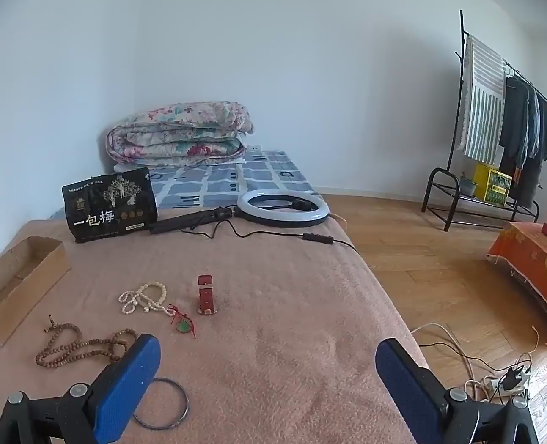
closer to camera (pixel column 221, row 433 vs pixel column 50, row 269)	pixel column 221, row 433
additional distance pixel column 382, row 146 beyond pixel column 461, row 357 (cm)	116.9
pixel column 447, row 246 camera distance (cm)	131.7
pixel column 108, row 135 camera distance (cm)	105.5
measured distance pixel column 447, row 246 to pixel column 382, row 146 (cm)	87.1
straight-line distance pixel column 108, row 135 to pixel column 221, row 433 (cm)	132.3
